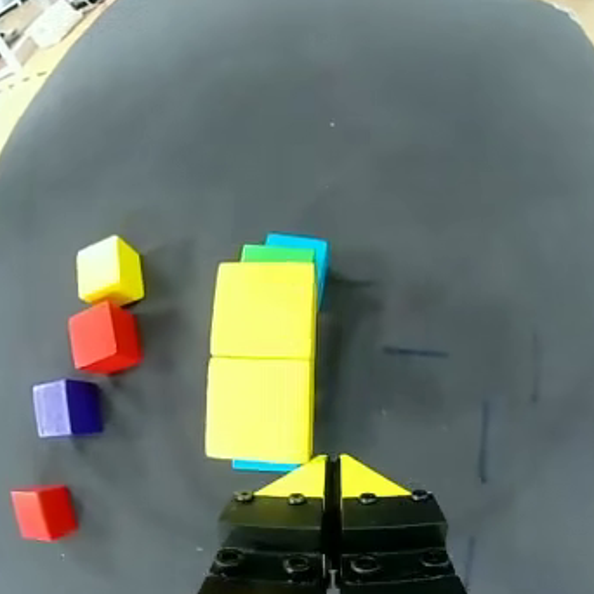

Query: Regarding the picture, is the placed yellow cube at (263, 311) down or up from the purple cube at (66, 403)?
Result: Up
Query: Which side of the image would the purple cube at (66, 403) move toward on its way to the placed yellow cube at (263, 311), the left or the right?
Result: Right
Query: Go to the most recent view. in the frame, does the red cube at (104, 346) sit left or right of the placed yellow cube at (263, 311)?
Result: Left
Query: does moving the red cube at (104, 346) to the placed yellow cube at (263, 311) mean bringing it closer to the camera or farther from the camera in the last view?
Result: Closer
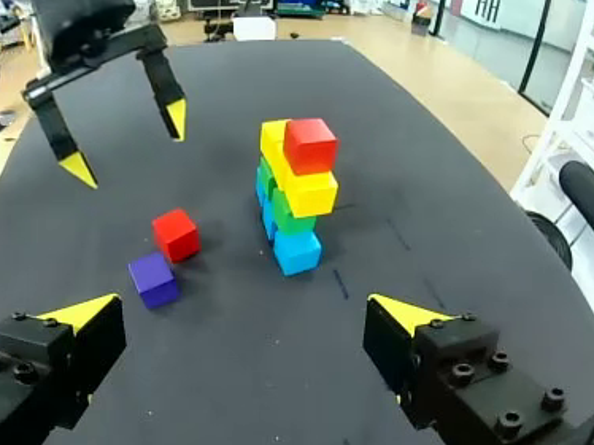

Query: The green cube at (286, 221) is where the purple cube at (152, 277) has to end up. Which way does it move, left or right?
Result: Right
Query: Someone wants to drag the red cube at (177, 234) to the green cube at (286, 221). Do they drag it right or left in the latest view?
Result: Right
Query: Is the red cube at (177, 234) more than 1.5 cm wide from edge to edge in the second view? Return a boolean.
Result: True
